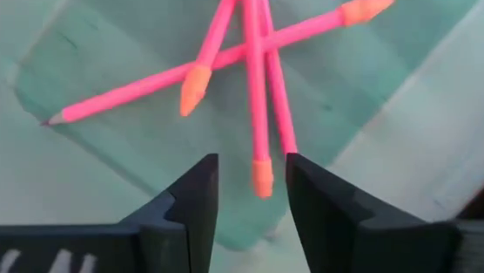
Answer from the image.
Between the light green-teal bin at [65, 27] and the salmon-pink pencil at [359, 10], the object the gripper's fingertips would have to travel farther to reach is the light green-teal bin.
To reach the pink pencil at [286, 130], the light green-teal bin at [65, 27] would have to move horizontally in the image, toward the right.
